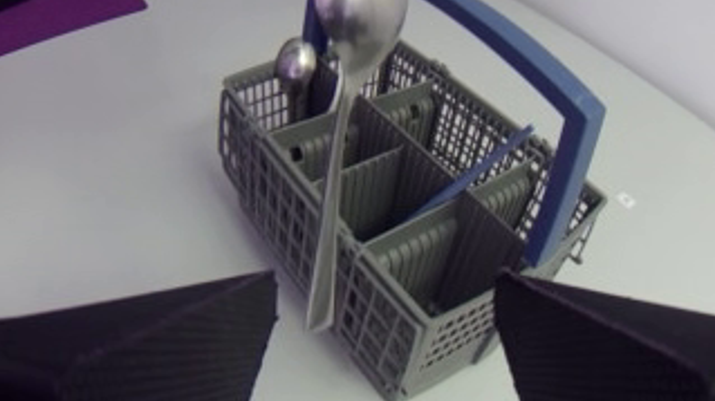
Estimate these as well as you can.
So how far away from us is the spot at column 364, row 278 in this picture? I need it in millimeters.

approx. 245 millimetres

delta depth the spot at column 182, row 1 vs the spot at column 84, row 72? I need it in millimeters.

approx. 139 millimetres

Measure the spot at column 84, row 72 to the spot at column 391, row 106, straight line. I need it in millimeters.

approx. 389 millimetres

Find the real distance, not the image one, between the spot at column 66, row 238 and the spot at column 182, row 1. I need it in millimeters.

approx. 432 millimetres

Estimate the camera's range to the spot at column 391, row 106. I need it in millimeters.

approx. 361 millimetres

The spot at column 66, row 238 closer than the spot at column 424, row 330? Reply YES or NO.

NO

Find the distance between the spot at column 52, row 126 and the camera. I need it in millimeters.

approx. 455 millimetres

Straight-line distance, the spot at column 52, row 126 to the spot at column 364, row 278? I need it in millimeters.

approx. 397 millimetres

